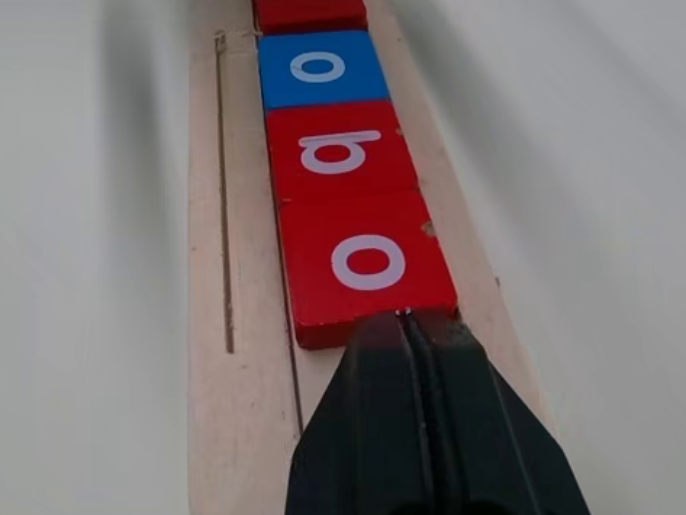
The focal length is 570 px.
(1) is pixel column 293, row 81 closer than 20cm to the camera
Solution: yes
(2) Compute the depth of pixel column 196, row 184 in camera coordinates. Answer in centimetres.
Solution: about 13.8cm
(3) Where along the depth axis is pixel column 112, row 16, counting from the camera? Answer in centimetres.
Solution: about 19.5cm
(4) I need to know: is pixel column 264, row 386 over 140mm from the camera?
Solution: no
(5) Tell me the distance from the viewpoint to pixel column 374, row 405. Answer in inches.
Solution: about 2.6in
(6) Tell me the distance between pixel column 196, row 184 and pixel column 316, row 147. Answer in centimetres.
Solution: about 3.1cm
